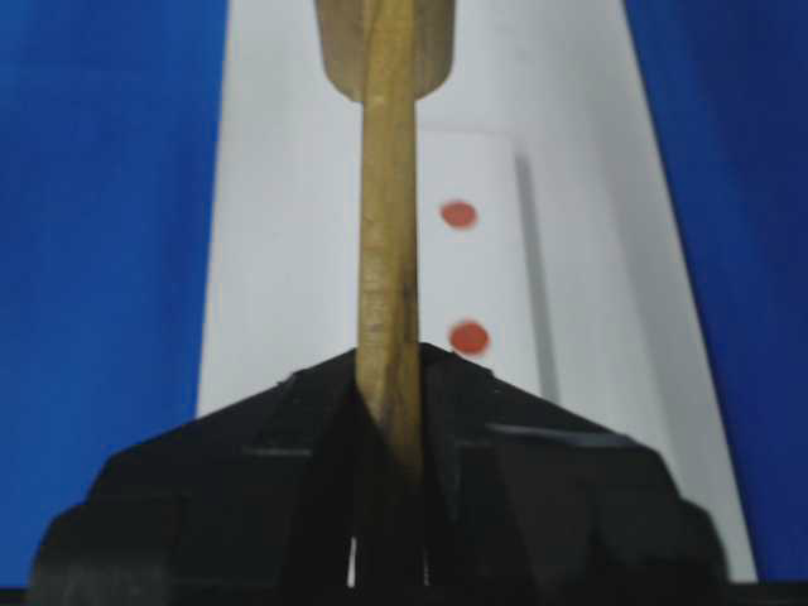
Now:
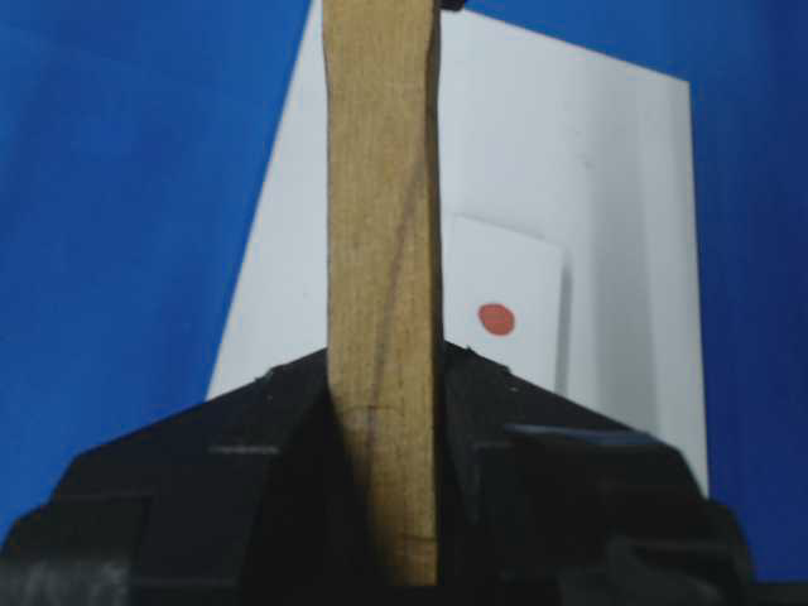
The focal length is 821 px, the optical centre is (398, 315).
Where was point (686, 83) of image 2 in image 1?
out of view
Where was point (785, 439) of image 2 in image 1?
[775, 279]
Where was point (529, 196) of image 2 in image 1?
[478, 103]
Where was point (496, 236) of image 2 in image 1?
[447, 142]
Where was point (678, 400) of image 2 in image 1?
[658, 261]
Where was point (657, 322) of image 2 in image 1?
[625, 194]
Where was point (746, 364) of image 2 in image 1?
[723, 216]
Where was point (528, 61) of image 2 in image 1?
out of view
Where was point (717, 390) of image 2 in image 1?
[698, 246]
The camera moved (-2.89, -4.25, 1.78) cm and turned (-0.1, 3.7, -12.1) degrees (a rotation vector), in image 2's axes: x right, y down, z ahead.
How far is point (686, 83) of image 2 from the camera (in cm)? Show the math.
Match in image 1: out of view, so can't triangulate
Depth by eye: about 46.3 cm
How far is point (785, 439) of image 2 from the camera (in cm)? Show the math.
Match in image 1: (775, 279)
Lens distortion: small
Corrected for the turn = (775, 279) rotated by (0.1, -3.7, 12.1) degrees = (712, 351)
Disparity in y = 351 - 439 = -88 px
Pixels from centre = 351 - 315 = 36 px
Depth = (focal length * move down - pixels from centre * move ahead) / disparity = (821 * (-4.25) - 36 * 1.78) / (-88) = (-3489.25 - 64.08) / (-88) = -3553.33 / (-88) = 40.4 cm
